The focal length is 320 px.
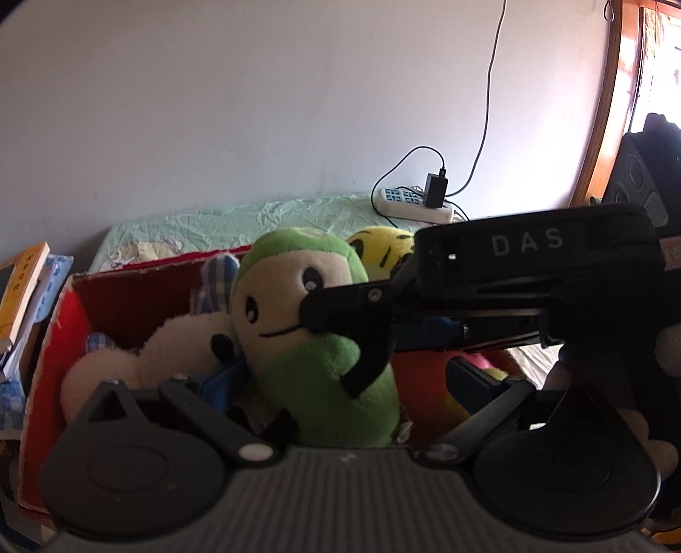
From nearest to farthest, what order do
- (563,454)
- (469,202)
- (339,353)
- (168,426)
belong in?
(563,454)
(168,426)
(339,353)
(469,202)

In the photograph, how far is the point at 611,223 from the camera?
2.50 inches

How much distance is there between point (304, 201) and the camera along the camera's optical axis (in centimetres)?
66.5

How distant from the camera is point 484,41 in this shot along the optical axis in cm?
60.6

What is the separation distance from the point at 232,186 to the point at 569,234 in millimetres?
637

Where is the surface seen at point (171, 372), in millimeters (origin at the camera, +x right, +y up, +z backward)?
(-92, -46, -139)

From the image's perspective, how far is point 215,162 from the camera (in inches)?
21.74

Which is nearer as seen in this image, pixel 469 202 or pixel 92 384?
pixel 92 384

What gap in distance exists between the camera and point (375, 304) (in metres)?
0.111

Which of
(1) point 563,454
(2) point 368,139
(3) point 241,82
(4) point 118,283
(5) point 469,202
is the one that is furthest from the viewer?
(5) point 469,202

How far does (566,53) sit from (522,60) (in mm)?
299

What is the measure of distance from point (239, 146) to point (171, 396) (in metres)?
0.591

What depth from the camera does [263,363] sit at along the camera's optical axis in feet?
0.433

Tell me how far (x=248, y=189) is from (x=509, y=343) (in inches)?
23.37

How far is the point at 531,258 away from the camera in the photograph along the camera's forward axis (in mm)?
71

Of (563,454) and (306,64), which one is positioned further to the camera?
(306,64)

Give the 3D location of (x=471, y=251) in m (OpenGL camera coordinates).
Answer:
(0.031, 0.008, -0.078)

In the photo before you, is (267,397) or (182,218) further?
(182,218)

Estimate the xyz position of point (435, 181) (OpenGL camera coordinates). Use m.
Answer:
(0.170, 0.204, -0.601)

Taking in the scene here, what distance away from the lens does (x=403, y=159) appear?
737 millimetres

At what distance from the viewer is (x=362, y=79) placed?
1.885 ft

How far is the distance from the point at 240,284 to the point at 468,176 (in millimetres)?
873

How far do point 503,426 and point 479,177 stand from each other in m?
0.949
